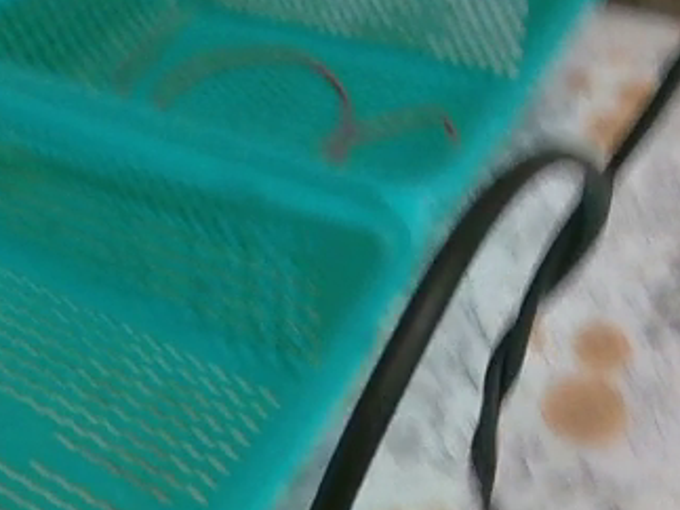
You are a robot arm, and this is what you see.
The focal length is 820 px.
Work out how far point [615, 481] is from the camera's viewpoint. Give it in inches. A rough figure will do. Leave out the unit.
15
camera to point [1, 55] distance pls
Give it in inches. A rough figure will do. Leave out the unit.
21
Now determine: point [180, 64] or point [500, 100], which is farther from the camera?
point [180, 64]
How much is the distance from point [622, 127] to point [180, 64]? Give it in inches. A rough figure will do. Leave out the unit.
12
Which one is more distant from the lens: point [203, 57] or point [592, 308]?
point [203, 57]
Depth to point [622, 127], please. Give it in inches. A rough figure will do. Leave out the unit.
21
